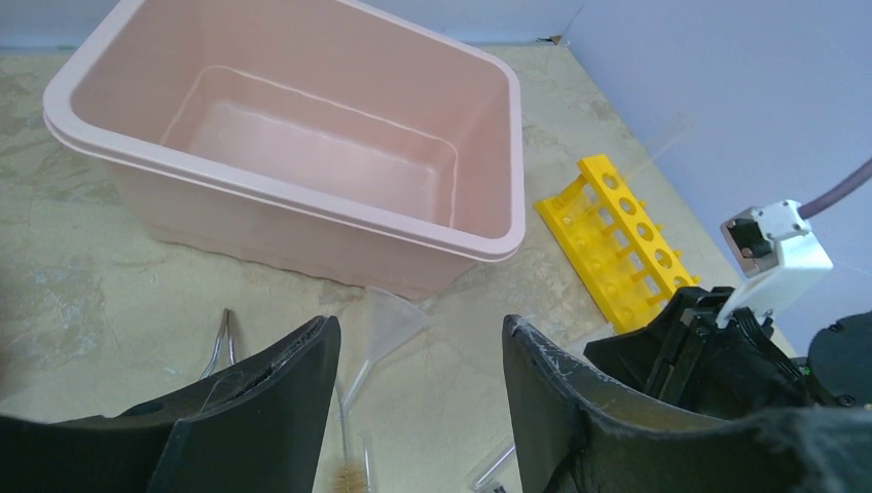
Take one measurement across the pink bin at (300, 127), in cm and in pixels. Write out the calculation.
Real size ~ 28.7 cm
Edges: (57, 75), (522, 181)
Size in the image = sqrt((522 - 57)**2 + (181 - 75)**2) = 477 px
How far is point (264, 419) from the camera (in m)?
0.09
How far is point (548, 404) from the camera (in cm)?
8.7
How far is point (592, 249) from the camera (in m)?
0.52
